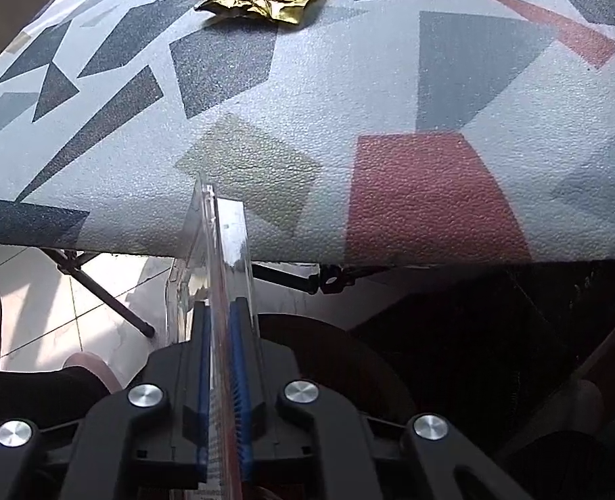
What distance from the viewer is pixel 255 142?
0.729 feet

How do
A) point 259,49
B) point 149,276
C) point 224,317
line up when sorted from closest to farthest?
1. point 224,317
2. point 259,49
3. point 149,276

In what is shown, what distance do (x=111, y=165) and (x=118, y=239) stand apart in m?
0.057

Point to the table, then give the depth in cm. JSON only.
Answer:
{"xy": [419, 83], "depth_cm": 22.1}

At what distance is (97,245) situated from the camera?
0.218 metres

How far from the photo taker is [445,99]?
0.210 metres

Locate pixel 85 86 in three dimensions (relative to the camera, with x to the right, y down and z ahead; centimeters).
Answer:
(-19.4, -14.6, 31.3)

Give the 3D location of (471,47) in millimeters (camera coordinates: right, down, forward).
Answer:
(111, -123, 230)

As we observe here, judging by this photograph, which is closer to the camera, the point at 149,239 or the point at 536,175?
the point at 536,175

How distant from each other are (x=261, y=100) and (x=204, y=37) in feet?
0.395

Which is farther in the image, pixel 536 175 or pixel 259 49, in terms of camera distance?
pixel 259 49

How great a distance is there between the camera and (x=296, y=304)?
0.717 metres

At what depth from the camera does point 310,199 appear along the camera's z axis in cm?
19.5

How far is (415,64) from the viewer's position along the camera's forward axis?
23.1 cm

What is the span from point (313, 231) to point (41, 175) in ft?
0.682

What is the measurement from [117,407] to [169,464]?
1.6cm

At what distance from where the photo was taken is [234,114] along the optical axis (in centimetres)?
23.9

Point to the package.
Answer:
(212, 252)

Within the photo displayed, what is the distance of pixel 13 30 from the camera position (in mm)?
943
